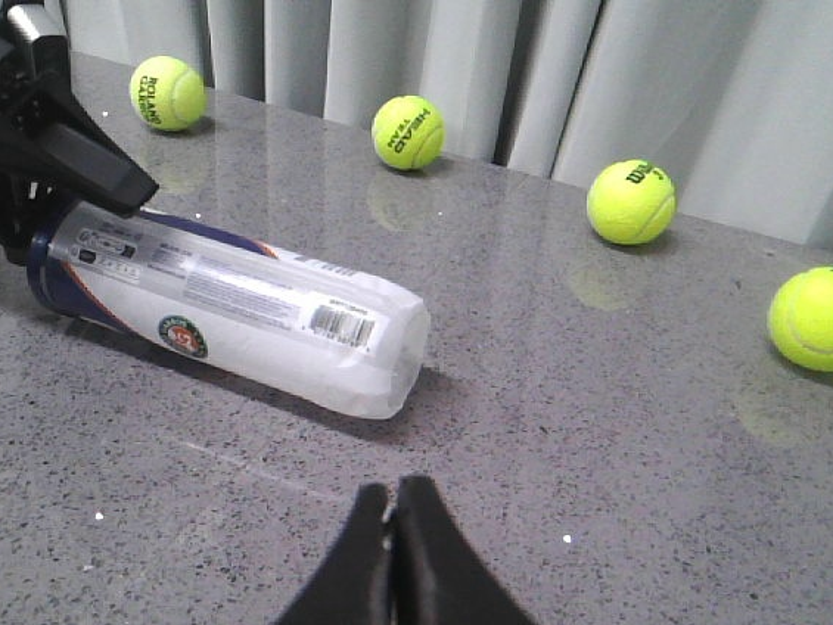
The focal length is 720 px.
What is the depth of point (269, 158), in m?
0.67
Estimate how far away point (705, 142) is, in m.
0.67
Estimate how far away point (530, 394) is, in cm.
42.8
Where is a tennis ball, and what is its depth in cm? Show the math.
Position in the image: (630, 199)
Opposite edges: (587, 201), (675, 201)
Span in the image = 675 − 587 = 88 px
Actual span ≈ 6.7 cm
Distance = focal length × actual span ÷ span in the image = 720 × 6.7 ÷ 88 = 54.8 cm
